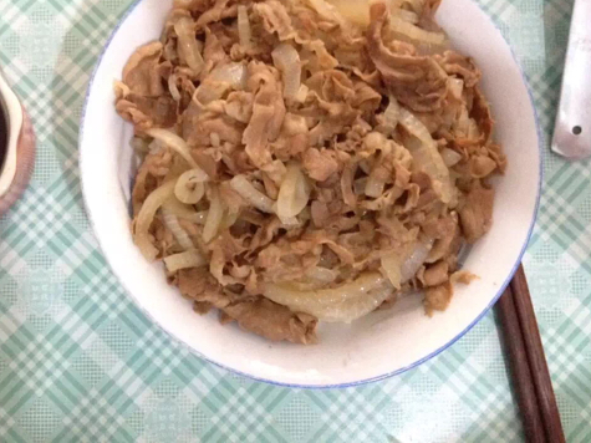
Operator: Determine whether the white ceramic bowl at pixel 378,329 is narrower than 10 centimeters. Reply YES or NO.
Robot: NO
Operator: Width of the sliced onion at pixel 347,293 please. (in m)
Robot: Approximately 0.015 meters.
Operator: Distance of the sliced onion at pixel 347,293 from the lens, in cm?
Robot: Estimated at 48.2 centimeters.
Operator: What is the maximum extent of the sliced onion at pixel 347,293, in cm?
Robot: Probably 6.5 centimeters.
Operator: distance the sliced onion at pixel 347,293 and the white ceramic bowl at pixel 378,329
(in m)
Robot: 0.026 meters or so.
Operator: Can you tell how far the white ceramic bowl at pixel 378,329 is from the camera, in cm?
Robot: 49.4 centimeters.
